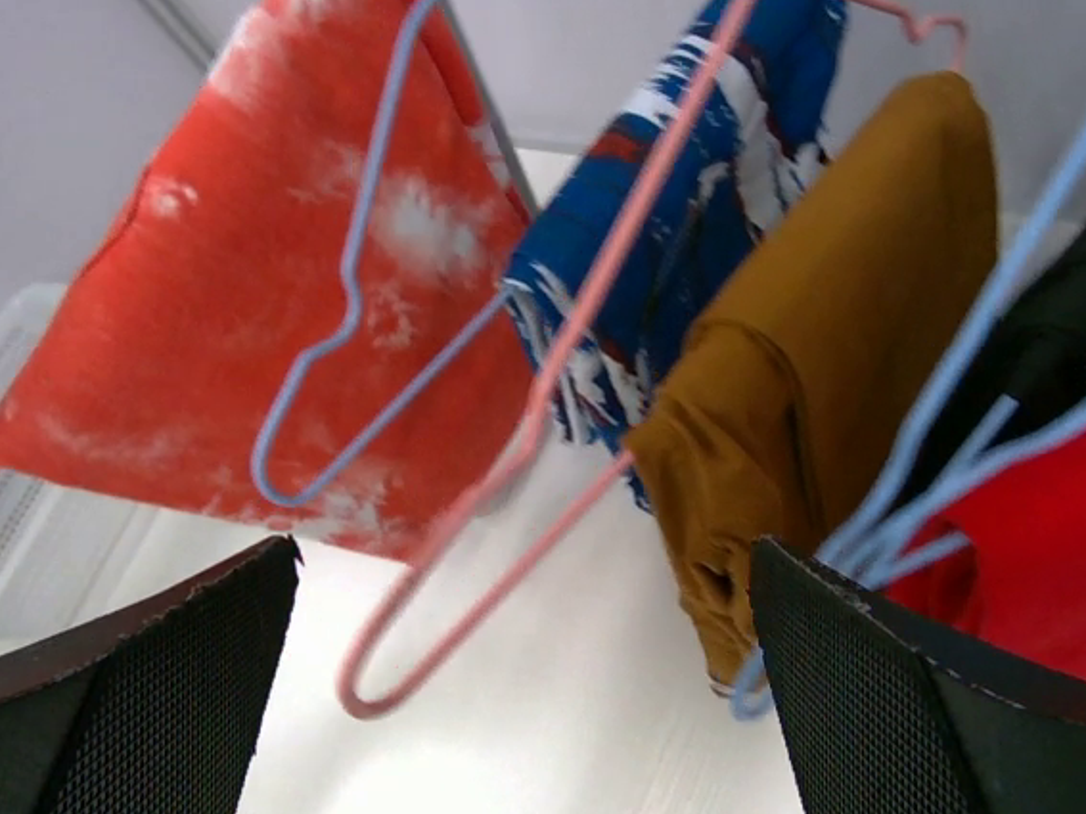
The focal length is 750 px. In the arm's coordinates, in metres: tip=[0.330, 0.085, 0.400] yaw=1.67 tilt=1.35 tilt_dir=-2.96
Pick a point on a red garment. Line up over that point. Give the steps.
Red garment: pixel (1048, 583)
Going straight down, the gripper lands at: (731, 735)
Gap right in the picture: about 0.124 m
Gap up in the picture: about 0.015 m
Picture right, in the arm's axes = (cos(yaw), sin(yaw)) = (cos(1.67), sin(1.67)) = (-0.099, 0.995)
Picture up, in the arm's axes = (-sin(yaw), cos(yaw)) = (-0.995, -0.099)
Move = gap right * picture right + gap up * picture up = 0.124 * (-0.099, 0.995) + 0.015 * (-0.995, -0.099) = (-0.027, 0.122) m
Target = tip + move = (0.330, 0.085) + (-0.027, 0.122) = (0.303, 0.207) m
Distance to move = sqrt((-0.027)^2 + 0.122^2) = 0.125 m
Lined up before moving (within 0.02 m)? 0.125 >= 0.02, so no
